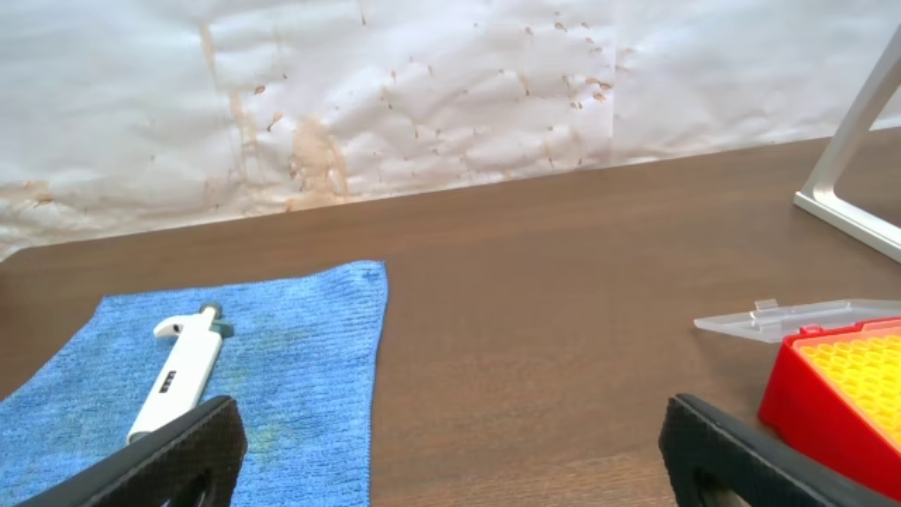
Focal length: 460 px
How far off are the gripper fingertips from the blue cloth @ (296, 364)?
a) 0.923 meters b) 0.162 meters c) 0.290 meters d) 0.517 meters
c
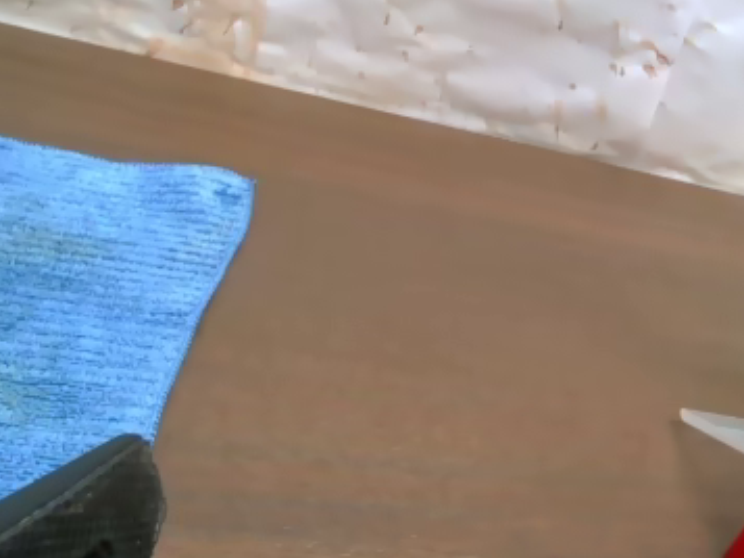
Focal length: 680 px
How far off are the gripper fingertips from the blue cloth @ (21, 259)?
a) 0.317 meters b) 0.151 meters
a
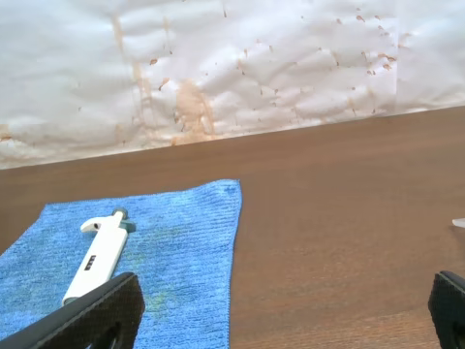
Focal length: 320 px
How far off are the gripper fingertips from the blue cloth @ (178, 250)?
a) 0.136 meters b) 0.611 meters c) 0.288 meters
c
